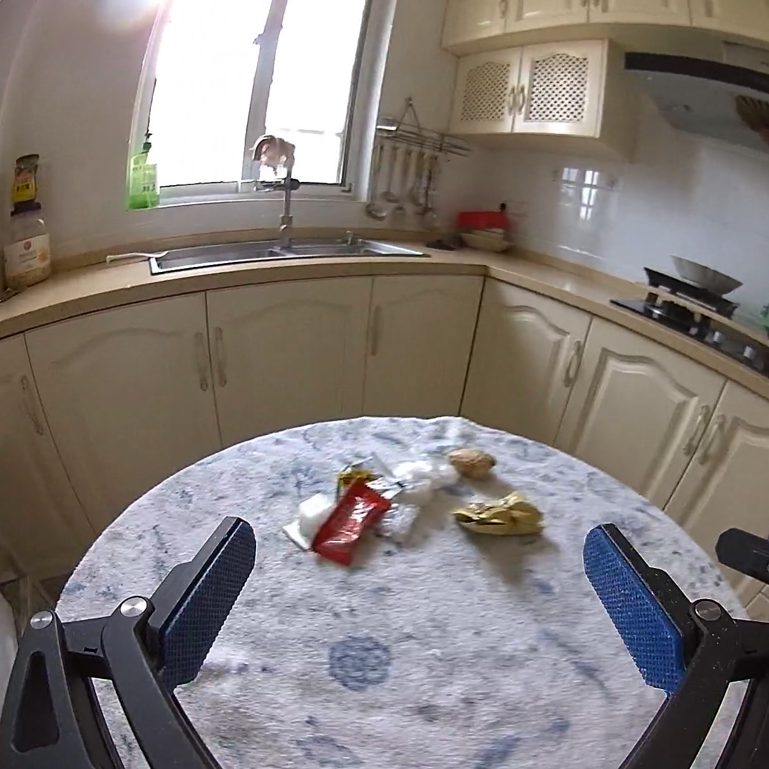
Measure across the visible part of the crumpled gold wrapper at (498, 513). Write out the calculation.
True size: about 7.5 cm
Edge pixels: (454, 515), (542, 513)
Size in the image = sqrt((542 - 454)^2 + (515 - 513)^2) = 88 px
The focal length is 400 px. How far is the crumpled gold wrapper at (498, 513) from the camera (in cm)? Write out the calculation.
Depth = focal length * true size / size in the image = 400 * 7.5 / 88 = 34.1 cm
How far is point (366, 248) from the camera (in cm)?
123.2
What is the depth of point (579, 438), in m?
1.12
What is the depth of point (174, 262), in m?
0.84
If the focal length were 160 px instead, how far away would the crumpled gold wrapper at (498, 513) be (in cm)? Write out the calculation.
Depth = focal length * true size / size in the image = 160 * 7.5 / 88 = 13.6 cm
